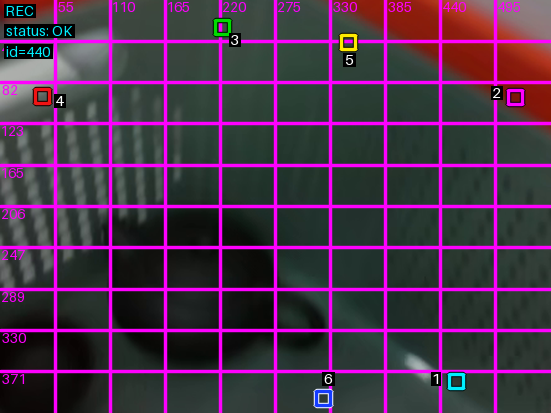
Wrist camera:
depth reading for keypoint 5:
11.9 inches
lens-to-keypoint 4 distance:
11.9 inches
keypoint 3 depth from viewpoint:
12.6 inches
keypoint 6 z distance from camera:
14.7 inches
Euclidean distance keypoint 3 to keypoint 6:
7.3 inches
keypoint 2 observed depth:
10.5 inches
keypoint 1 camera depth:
15.0 inches
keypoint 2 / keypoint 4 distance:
7.1 inches
